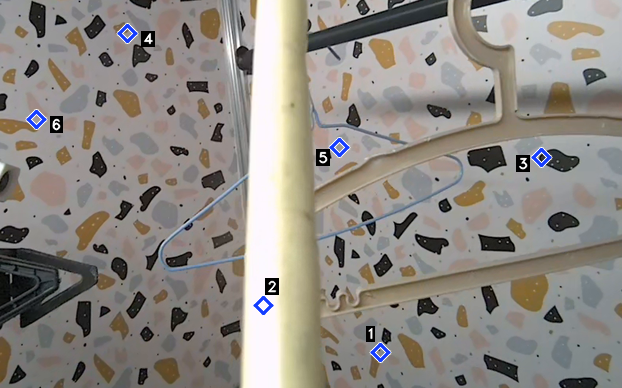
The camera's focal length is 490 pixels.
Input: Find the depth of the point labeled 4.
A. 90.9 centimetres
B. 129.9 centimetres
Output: A. 90.9 centimetres
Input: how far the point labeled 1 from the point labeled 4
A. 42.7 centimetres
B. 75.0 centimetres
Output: B. 75.0 centimetres
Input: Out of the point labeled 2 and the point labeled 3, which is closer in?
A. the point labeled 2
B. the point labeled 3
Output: A. the point labeled 2
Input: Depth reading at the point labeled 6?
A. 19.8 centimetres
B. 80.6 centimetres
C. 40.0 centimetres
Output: B. 80.6 centimetres
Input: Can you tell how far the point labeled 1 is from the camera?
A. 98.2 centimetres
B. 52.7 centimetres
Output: A. 98.2 centimetres
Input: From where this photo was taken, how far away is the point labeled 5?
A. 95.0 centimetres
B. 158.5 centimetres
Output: A. 95.0 centimetres
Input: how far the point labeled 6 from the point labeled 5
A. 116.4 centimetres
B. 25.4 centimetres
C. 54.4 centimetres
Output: C. 54.4 centimetres
